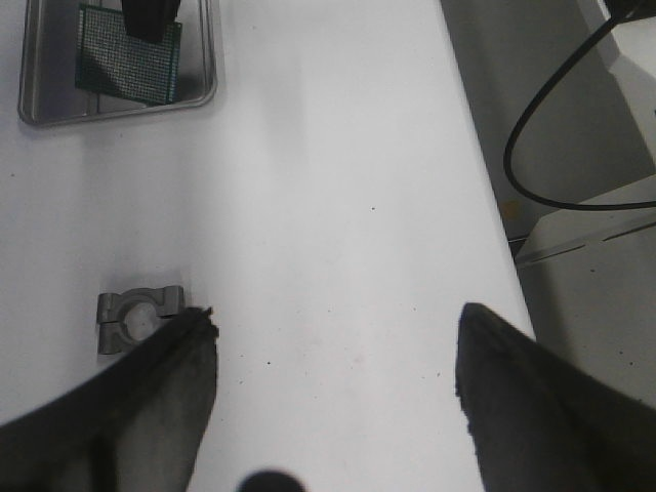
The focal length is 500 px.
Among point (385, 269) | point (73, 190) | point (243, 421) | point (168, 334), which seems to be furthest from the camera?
point (73, 190)

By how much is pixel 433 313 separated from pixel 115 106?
0.272 meters

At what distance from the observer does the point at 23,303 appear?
0.331 meters

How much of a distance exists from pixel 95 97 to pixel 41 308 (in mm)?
157

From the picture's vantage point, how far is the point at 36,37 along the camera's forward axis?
1.302ft

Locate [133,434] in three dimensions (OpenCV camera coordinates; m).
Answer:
(-0.029, 0.031, 0.075)

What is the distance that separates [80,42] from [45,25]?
4.0 centimetres

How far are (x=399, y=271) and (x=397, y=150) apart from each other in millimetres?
88

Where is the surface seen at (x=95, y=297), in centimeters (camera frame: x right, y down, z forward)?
(-15.2, 4.9, 33.0)

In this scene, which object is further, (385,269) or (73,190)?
(73,190)

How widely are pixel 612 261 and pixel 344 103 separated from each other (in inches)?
19.21

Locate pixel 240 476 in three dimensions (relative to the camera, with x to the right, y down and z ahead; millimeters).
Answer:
(-51, 146, 293)

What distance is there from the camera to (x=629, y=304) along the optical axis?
0.641 metres

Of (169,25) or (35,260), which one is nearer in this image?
(35,260)

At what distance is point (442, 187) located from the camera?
346 mm

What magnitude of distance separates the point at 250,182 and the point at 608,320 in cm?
53.6

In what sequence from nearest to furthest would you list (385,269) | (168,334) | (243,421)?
(168,334), (243,421), (385,269)

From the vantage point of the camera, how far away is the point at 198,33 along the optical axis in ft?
1.296

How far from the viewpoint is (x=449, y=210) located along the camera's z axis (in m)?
0.340

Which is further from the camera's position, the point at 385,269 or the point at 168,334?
the point at 385,269

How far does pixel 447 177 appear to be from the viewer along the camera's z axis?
34.8 centimetres

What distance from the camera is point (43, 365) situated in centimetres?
31.7

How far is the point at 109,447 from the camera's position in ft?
0.224
